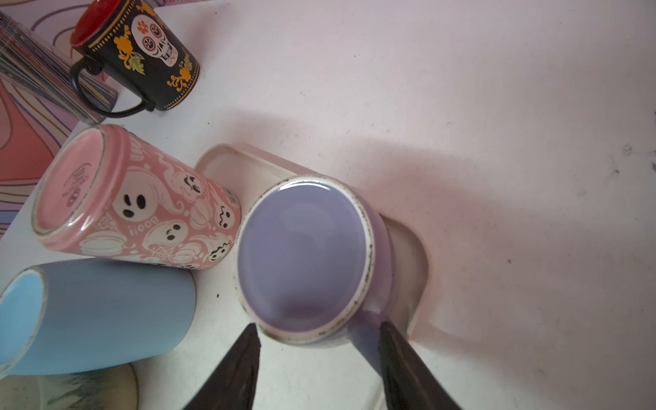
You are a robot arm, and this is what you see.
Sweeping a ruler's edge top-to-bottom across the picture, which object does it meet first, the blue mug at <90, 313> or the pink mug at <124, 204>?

The pink mug.

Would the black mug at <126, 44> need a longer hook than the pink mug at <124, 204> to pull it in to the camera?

Yes.

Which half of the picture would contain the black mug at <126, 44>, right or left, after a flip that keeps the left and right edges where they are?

Left.

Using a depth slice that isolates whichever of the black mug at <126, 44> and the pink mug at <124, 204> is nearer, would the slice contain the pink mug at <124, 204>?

Yes.

